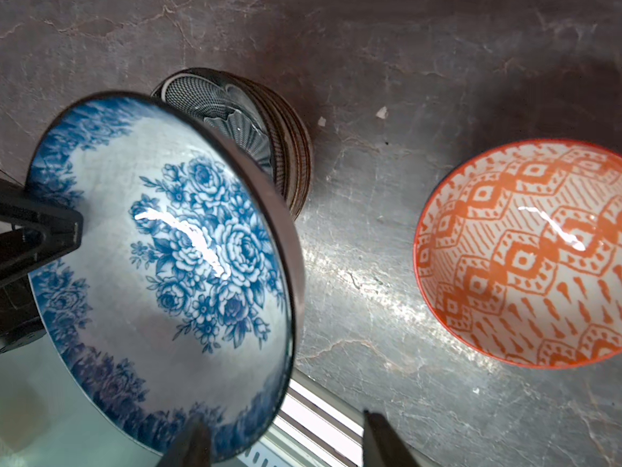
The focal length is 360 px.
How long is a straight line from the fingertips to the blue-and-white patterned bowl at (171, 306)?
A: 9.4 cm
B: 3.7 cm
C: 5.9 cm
A
